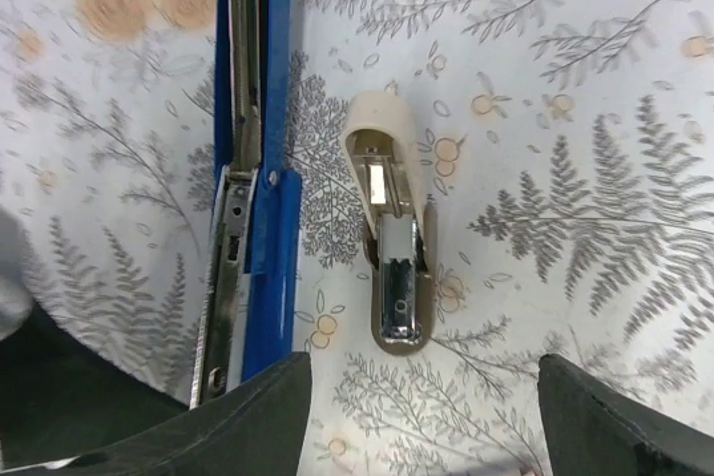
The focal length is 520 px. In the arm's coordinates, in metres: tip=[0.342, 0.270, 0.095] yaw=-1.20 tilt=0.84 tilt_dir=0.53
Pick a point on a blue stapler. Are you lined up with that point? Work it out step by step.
Blue stapler: at (257, 197)
Spot straight below the gripper: (459, 336)
Gap right in the image: about -0.080 m
Gap up in the image: about 0.060 m
Image right, in the arm's axes = (cos(yaw), sin(yaw)) = (cos(-1.20), sin(-1.20)) = (0.362, -0.932)
Image up, in the arm's axes = (-sin(yaw), cos(yaw)) = (0.932, 0.362)
Move = gap right * image right + gap up * image up = -0.080 * (0.362, -0.932) + 0.060 * (0.932, 0.362) = (0.027, 0.096) m
Target = tip + move = (0.342, 0.270) + (0.027, 0.096) = (0.369, 0.366) m
Length of the move = sqrt(0.027^2 + 0.096^2) = 0.100 m
Lined up (within 0.02 m)? 0.100 >= 0.02, so no
